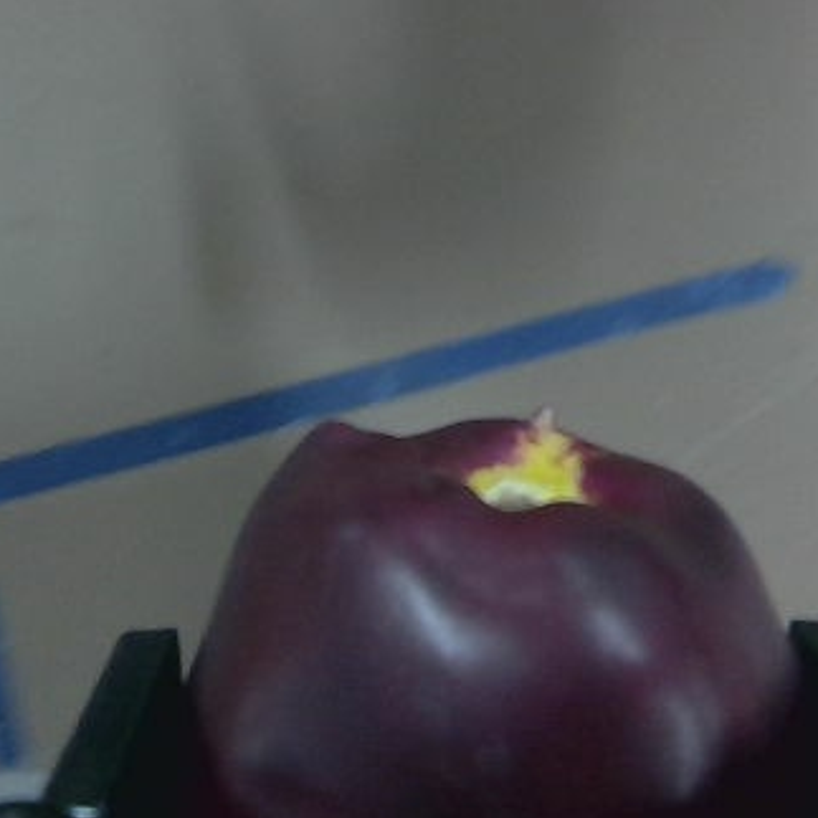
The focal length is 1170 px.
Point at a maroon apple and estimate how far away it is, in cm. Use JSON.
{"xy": [490, 634], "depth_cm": 12.6}
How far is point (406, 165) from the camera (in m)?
0.274
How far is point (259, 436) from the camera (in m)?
0.277
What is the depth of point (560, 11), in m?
0.276
